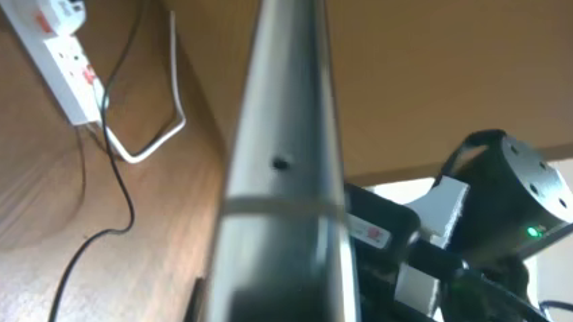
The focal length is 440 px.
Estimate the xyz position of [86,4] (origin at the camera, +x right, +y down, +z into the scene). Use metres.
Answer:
(-0.272, -0.214, 0.596)

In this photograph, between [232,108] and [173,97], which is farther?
[232,108]

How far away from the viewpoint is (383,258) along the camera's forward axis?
0.169 meters

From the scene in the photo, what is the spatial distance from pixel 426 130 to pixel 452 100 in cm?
8.1

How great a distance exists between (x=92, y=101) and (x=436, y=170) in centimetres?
70.1

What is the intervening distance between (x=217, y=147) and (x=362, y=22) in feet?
1.308

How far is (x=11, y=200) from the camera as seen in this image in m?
0.420

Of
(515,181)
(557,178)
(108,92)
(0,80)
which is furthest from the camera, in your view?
(108,92)

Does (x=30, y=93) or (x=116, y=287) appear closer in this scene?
(x=30, y=93)

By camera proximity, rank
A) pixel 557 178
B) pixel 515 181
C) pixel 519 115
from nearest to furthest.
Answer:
pixel 515 181, pixel 557 178, pixel 519 115

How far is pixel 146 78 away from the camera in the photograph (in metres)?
0.713

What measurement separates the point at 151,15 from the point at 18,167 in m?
0.432

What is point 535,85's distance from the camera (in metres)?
0.823

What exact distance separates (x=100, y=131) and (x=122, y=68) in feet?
0.417

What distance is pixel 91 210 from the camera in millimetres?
524

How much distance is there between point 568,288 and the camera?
129.20 inches

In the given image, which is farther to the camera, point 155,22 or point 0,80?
point 155,22

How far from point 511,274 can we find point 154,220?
50.8 centimetres

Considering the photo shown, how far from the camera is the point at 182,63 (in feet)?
2.825

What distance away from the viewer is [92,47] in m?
0.590

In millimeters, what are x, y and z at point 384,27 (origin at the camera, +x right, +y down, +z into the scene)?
(185, -251, 807)

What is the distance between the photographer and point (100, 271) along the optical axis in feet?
1.702

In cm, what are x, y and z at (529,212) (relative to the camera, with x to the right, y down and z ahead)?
(12.5, 2.6, 22.0)
